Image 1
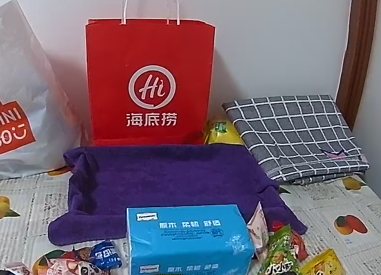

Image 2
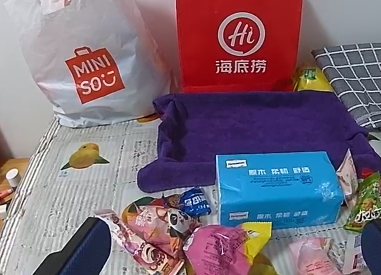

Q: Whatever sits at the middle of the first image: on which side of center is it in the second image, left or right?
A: Right
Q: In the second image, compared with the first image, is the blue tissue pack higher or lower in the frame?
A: Higher
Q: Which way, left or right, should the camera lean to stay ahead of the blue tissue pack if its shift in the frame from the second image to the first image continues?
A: Left
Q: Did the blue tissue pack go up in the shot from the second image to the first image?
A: No
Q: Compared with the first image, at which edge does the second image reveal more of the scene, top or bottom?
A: Bottom
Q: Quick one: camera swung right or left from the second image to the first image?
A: Right
